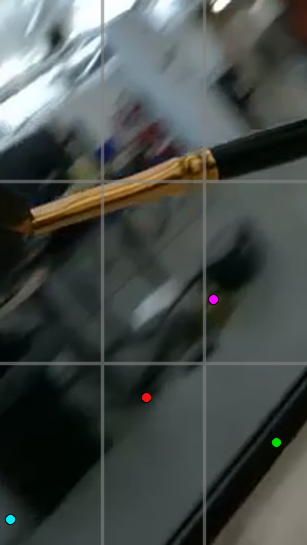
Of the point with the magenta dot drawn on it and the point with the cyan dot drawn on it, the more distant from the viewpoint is the point with the magenta dot drawn on it.
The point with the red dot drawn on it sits 2.9 metres from the camera.
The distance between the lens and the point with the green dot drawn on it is 0.5 metres.
